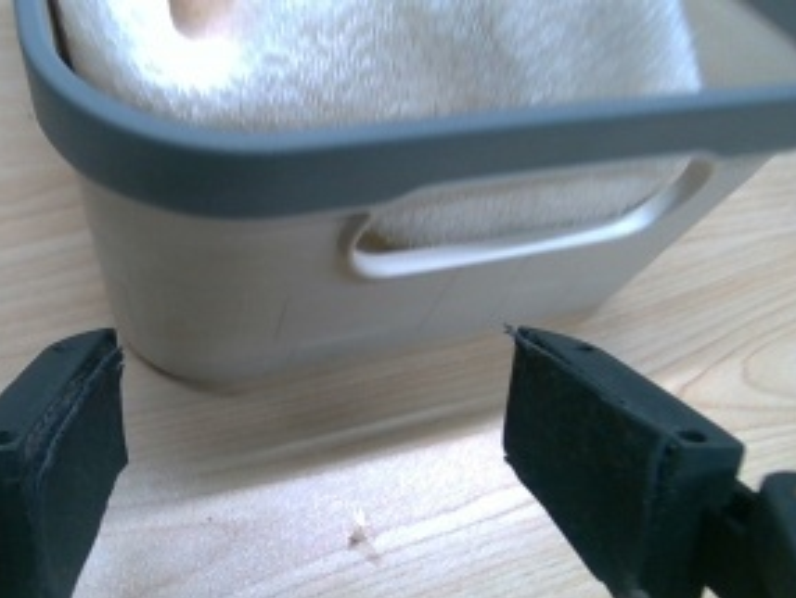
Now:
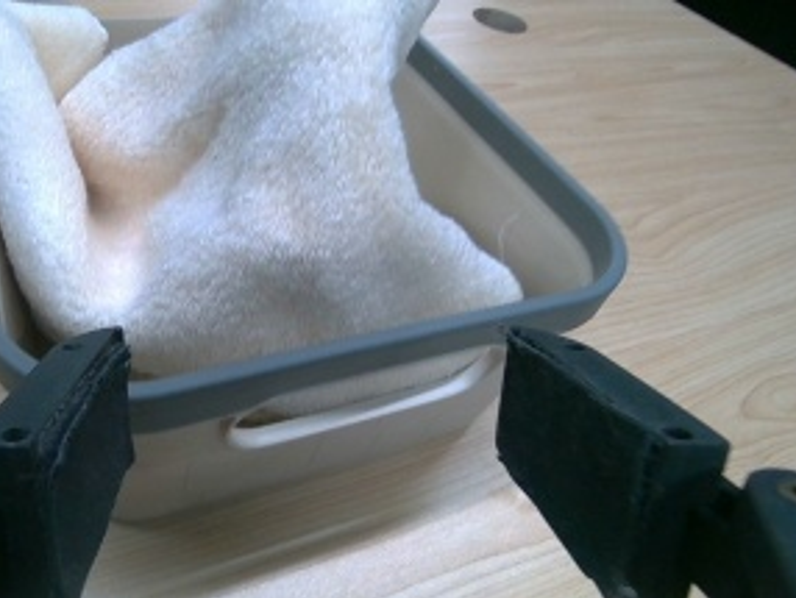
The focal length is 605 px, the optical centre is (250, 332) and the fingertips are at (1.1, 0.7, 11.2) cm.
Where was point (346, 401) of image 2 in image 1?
[491, 232]
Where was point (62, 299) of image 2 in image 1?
[138, 59]
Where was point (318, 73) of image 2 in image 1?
out of view
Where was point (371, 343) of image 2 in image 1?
[561, 117]
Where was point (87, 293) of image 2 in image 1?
[172, 50]
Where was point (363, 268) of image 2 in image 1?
[559, 12]
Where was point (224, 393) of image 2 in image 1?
[356, 170]
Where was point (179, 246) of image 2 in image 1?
out of view
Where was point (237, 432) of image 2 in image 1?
[358, 255]
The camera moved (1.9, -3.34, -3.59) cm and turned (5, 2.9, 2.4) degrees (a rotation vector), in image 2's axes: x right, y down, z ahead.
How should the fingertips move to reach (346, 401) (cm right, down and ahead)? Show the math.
Same point in image 1: (491, 232)
Lens distortion: small
Without the rotation = (491, 232) rotated by (-5, -2.9, -2.4) degrees = (451, 278)
Shift in y = 278 - 401 = -123 px
Pixels from centre = 278 - 332 = -54 px
Depth = (focal length * move down - pixels from centre * move ahead) / shift = (605 * (-3.34) - (-54) * (-3.59)) / (-123) = (-2020.7 - 193.86) / (-123) = -2214.56 / (-123) = 18.0 cm
Right of the camera = (x - centre x) * depth / focal length = (346 - 250) * 18.0 / 605 = 2.9 cm
Down from the camera = (y - centre y) * depth / focal length = (401 - 332) * 18.0 / 605 = 2.1 cm
Offset = (right, down, depth) - fingertips = (2.9, 2.1, 18.0) - (1.1, 0.7, 11.2) = (1.8, 1.4, 6.8) cm
Is that point where the fingertips would close? no
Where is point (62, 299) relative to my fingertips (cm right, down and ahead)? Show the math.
Same point in image 1: (138, 59)
Lens distortion: small
Without the rotation = (138, 59) rotated by (-5, -2.9, -2.4) degrees = (100, 123)
Shift in y = 123 - 299 = -176 px
Pixels from centre = 123 - 332 = -209 px
Depth = (focal length * move down - pixels from centre * move ahead) / shift = (605 * (-3.34) - (-209) * (-3.59)) / (-176) = (-2020.7 - 750.31) / (-176) = -2771.01 / (-176) = 15.7 cm
Right of the camera = (x - centre x) * depth / focal length = (62 - 250) * 15.7 / 605 = -4.9 cm
Down from the camera = (y - centre y) * depth / focal length = (299 - 332) * 15.7 / 605 = -0.9 cm
Offset = (right, down, depth) - fingertips = (-4.9, -0.9, 15.7) - (1.1, 0.7, 11.2) = (-6.0, -1.6, 4.5) cm
Is that point where the fingertips would close? no
